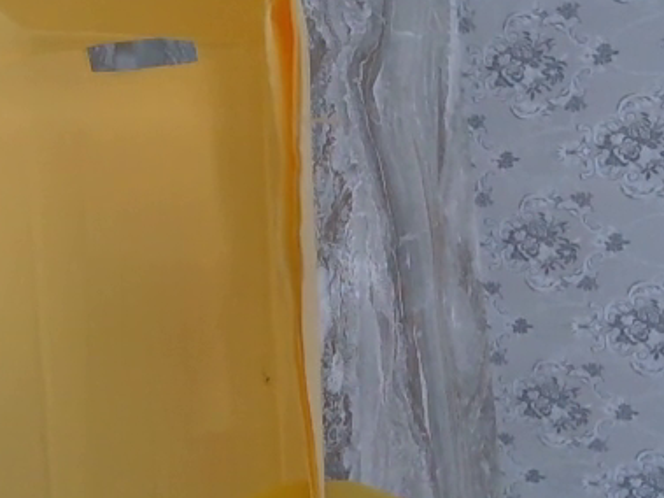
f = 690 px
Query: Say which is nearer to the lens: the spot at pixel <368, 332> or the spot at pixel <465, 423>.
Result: the spot at pixel <368, 332>
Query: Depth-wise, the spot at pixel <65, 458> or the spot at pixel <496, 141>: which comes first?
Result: the spot at pixel <65, 458>
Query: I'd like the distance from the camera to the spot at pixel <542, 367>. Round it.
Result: 19in
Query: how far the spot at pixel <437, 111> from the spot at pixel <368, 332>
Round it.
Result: 6in
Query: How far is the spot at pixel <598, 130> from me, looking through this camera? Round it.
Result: 17in
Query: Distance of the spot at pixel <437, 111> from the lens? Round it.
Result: 16in
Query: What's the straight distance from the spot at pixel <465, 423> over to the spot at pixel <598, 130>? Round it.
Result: 8in
